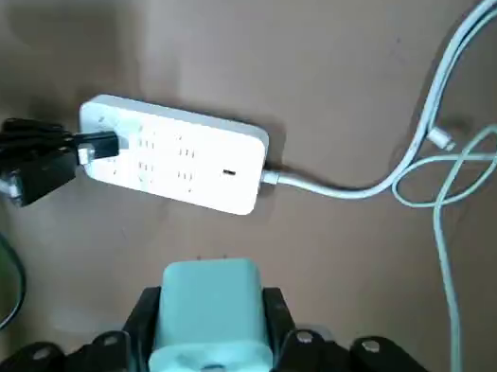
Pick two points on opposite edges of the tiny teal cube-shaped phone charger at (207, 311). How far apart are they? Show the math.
Actual size: about 4.0 cm
Endpoints: (204, 260), (211, 367)
Size in pixels = sqrt((211 - 204)^2 + (367 - 260)^2) = 107 px
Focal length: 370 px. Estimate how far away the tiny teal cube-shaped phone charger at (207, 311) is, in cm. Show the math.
Depth = focal length * actual size / size in pixels = 370 * 4.0 / 107 = 13.8 cm
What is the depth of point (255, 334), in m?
0.12
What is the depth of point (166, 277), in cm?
14.6
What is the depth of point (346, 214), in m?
0.38
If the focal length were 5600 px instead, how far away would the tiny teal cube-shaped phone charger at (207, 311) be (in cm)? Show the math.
Depth = focal length * actual size / size in pixels = 5600 * 4.0 / 107 = 209.3 cm
